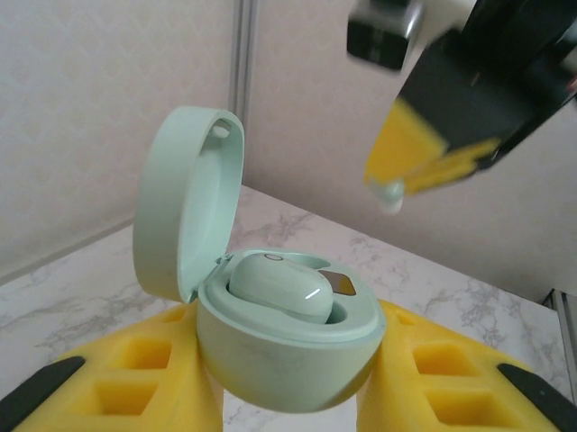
[INFO] depth reading for the open case located at (x=288, y=361) (inches): 2.5
[INFO] depth reading for the spot at (x=215, y=361) (inches): 2.8
[INFO] depth reading for the spot at (x=410, y=13) (inches): 8.0
[INFO] depth reading for the spot at (x=287, y=22) (inches): 28.0
